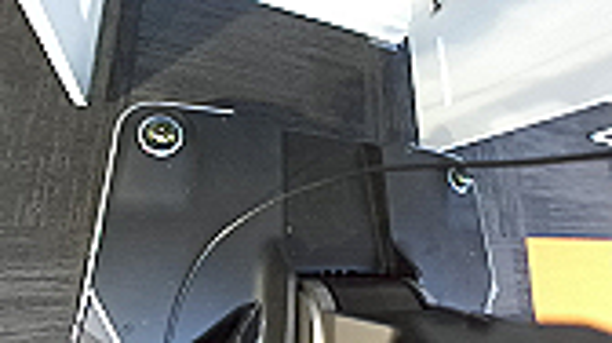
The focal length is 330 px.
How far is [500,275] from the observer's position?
104.9cm

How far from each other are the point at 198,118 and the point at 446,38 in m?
0.647

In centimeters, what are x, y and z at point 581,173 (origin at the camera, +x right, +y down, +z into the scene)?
(115.1, -3.0, 133.5)

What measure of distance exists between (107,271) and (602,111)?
1.926m

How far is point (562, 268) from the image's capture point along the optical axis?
1167mm

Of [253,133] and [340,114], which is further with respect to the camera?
[340,114]

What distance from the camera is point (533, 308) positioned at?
3.539ft

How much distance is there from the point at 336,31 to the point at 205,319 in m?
0.846

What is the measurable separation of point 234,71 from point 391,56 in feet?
1.671

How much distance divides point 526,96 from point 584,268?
0.993 metres

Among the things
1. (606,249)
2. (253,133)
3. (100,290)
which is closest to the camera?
(100,290)

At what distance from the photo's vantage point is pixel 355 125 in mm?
913

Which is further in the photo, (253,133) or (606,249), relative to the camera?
(606,249)

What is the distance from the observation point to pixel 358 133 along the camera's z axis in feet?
2.995

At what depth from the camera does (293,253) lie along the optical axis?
48.3 cm

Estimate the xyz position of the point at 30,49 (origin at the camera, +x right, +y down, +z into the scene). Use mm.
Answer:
(-523, -254, 626)

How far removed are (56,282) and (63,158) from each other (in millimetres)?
229

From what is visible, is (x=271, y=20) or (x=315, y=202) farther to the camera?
(x=271, y=20)

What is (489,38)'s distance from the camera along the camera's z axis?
2.253 ft

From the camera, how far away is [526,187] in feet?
3.895

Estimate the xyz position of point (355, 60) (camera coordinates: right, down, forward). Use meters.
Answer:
(0.157, -0.352, 0.955)

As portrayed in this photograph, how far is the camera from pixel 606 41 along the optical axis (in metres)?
0.514

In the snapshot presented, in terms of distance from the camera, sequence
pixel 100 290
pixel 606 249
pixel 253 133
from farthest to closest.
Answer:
pixel 606 249, pixel 253 133, pixel 100 290
